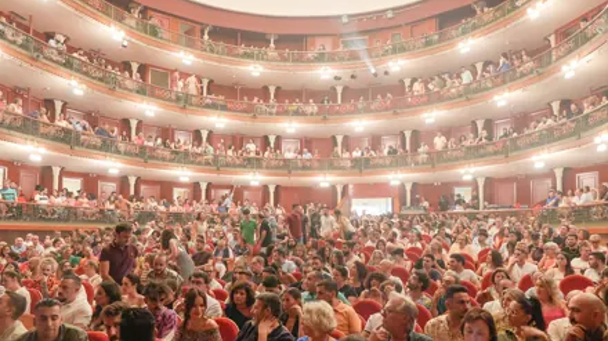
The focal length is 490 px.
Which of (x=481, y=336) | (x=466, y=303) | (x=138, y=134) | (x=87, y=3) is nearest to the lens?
(x=481, y=336)

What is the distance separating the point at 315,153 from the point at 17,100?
15405 mm

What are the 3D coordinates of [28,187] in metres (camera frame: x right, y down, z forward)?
(-11.20, 0.70, 20.20)

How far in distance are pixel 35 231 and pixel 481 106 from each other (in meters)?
18.9

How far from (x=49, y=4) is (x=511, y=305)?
20416 mm

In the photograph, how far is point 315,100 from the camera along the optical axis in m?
29.6

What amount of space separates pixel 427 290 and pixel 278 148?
2305 cm

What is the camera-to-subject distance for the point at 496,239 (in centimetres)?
1251

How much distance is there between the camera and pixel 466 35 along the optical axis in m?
23.1

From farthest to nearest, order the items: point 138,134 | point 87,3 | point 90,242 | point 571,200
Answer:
point 138,134
point 87,3
point 571,200
point 90,242

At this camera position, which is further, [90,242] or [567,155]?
[567,155]

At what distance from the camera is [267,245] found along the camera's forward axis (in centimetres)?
966

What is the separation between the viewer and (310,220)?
45.9 ft

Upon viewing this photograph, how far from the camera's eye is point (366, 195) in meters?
27.7

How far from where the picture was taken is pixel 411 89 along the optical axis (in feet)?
89.0

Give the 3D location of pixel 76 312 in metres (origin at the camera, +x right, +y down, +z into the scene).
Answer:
(-2.16, 1.36, 4.66)

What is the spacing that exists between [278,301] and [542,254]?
656 centimetres

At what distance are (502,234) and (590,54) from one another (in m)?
7.59

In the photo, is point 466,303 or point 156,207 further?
point 156,207

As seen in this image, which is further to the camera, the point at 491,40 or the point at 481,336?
the point at 491,40

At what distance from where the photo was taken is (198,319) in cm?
395

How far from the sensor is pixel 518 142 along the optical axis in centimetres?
2045

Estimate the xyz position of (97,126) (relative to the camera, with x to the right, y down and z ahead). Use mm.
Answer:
(-9764, -2070, 23543)
